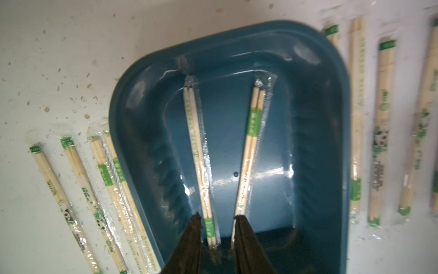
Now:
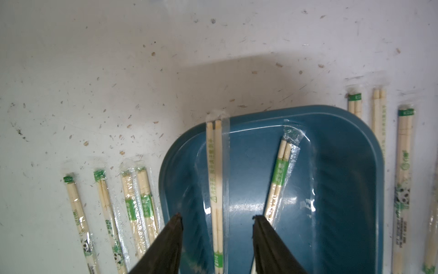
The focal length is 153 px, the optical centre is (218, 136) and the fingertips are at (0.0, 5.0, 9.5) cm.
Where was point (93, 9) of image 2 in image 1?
out of view
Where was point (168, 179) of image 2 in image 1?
[124, 128]
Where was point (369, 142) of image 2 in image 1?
[334, 63]
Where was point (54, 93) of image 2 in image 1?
out of view
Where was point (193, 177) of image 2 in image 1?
[162, 134]
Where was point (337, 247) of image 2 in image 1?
[313, 193]
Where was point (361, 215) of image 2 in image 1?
[333, 154]
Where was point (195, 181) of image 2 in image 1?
[165, 140]
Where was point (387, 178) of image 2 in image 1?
[365, 122]
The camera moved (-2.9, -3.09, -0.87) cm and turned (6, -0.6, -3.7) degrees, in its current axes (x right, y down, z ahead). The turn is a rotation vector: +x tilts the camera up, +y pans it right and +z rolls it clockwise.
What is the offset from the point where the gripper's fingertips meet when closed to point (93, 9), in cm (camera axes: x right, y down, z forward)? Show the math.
In image 1: out of view, so can't triangulate
Estimated depth ≈ 16.0 cm
Right of the camera ≈ -13.1 cm
Down from the camera ≈ -12.5 cm
From the fingertips = (right, down, depth) - fingertips = (-13.1, -12.5, 16.0) - (0.0, 5.0, 9.5) = (-13.1, -17.5, 6.5) cm
Between the fingers? no
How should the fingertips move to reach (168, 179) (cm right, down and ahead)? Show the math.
In image 1: (124, 128)
Lens distortion: small
With the camera's turn undone = (124, 128) rotated by (-6, 0.6, 3.7) degrees = (127, 138)
Parallax in x = 127 - 168 = -41 px
Pixels from centre = 127 - 218 = -91 px
Depth = (focal length × move right - pixels from centre × move ahead) / parallax = (153 × (-2.9) - (-91) × (-0.87)) / (-41) = (-443.7 - 79.17) / (-41) = -522.87 / (-41) = 12.8 cm
Right of the camera ≈ -4.2 cm
Down from the camera ≈ 3.4 cm
From the fingertips = (right, down, depth) - fingertips = (-4.2, 3.4, 12.8) - (0.0, 5.0, 9.5) = (-4.2, -1.6, 3.3) cm
Between the fingers? no
